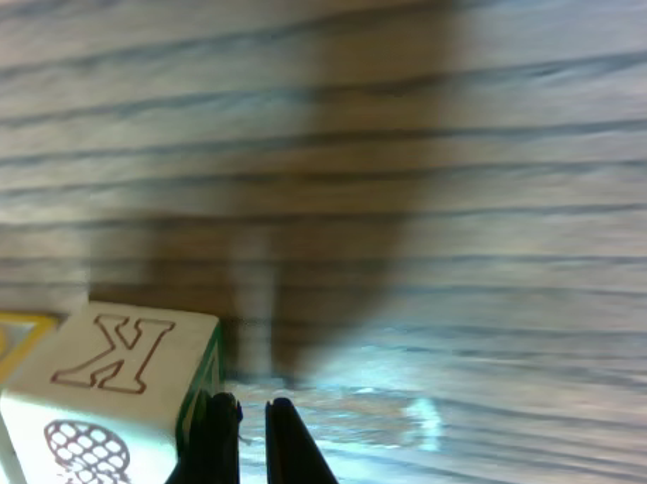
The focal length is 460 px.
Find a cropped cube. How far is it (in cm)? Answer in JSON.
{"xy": [99, 408], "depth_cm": 7.6}
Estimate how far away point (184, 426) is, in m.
0.08
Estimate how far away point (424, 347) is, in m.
0.09
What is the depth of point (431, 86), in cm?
6.9
